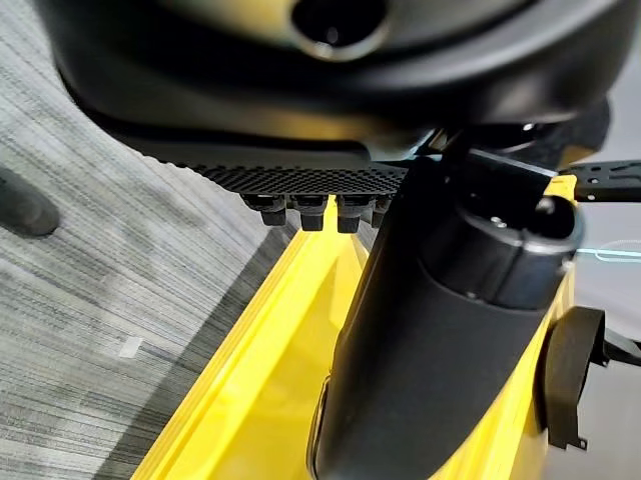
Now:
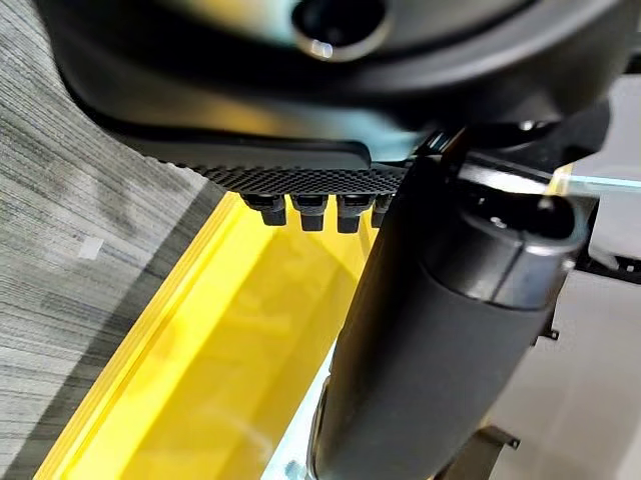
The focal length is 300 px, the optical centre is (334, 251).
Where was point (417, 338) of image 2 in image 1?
on the gripper
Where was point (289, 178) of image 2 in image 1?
on the gripper
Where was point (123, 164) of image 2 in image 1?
[166, 271]
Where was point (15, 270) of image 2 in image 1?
[62, 373]
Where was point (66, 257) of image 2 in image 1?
[108, 357]
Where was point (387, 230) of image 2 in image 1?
on the gripper
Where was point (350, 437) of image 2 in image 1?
on the gripper
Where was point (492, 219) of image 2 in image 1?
on the gripper
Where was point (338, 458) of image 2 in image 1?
on the gripper
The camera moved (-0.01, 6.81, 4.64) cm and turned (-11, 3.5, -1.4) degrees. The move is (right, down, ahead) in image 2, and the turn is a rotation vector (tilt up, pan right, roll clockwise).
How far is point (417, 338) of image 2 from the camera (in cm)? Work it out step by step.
Match in image 1: it moves with the camera, so can't triangulate
Depth ≈ 6.4 cm
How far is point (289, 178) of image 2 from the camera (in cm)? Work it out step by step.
Match in image 1: it moves with the camera, so can't triangulate
Depth ≈ 8.7 cm
